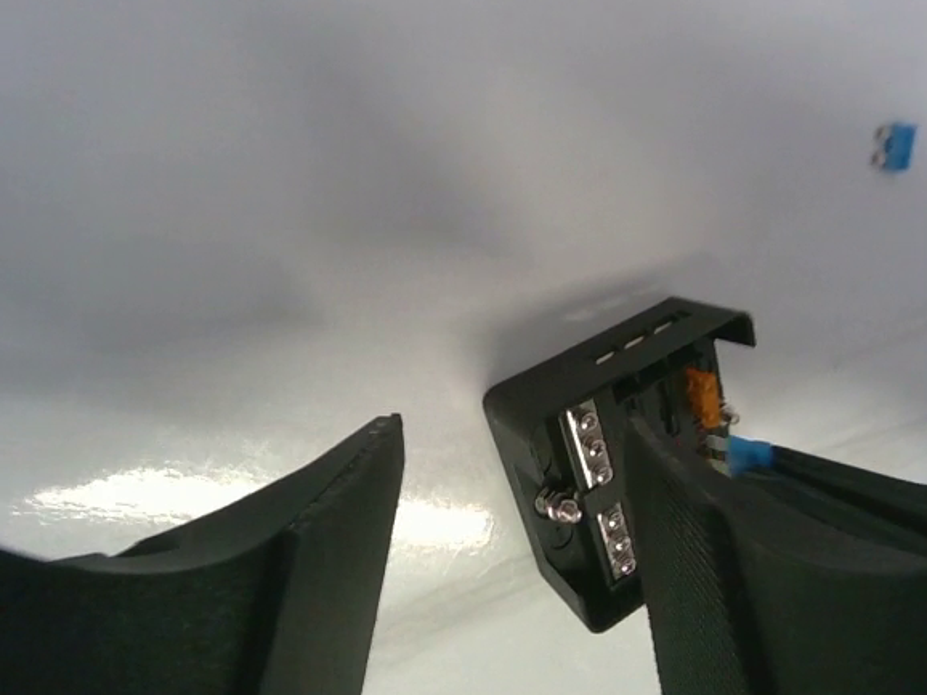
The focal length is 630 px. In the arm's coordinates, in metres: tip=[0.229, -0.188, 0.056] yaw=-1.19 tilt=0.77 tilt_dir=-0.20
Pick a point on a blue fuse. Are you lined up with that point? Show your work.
Blue fuse: pixel (895, 137)
Spot straight below the gripper: (418, 371)
Error right in the image ≈ 0.210 m
Error up in the image ≈ 0.074 m
Image right, in the arm's axes = (cos(yaw), sin(yaw)) = (cos(-1.19), sin(-1.19)) = (0.372, -0.928)
Image up, in the arm's axes = (-sin(yaw), cos(yaw)) = (0.928, 0.372)
Move = error right × image right + error up × image up = 0.210 × (0.372, -0.928) + 0.074 × (0.928, 0.372) = (0.147, -0.167) m
Target = tip + move = (0.229, -0.188) + (0.147, -0.167) = (0.376, -0.355) m
Distance to move = √(0.147² + (-0.167)²) = 0.222 m
Lined up (within 0.02 m)? 0.222 ≥ 0.02, so no
